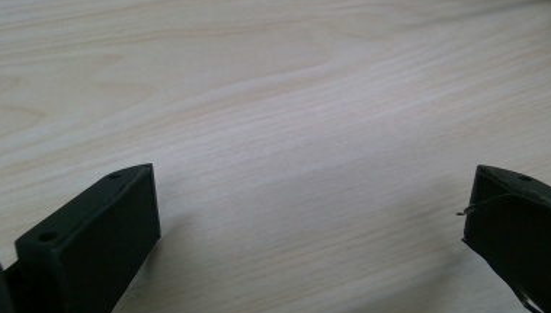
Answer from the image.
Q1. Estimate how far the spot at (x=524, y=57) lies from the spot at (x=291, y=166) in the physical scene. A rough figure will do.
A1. 5 in

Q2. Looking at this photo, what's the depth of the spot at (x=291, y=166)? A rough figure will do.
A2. 5 in

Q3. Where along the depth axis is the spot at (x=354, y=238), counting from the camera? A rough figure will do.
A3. 4 in

